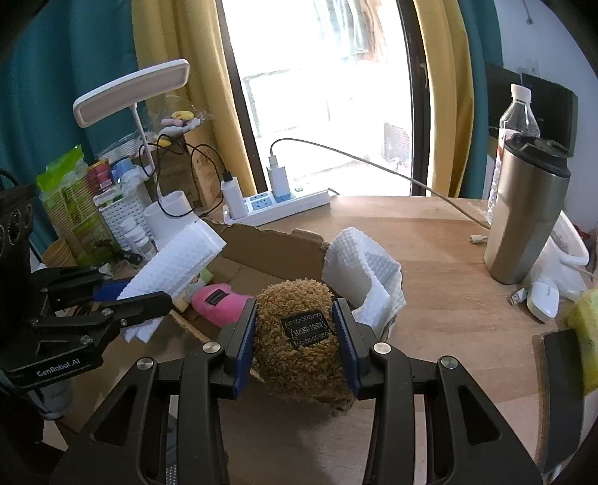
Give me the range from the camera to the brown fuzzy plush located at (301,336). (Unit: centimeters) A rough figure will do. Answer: Roughly 10 centimeters.
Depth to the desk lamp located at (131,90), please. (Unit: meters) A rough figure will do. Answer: Roughly 0.17 meters.
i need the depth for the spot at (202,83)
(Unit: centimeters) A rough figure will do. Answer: Roughly 40 centimeters.
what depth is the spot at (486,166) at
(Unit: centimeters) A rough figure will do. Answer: Roughly 70 centimeters.
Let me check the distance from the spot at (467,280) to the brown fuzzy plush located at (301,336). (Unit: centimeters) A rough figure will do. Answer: Roughly 23 centimeters.
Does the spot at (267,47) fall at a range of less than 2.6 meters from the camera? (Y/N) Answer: Y.
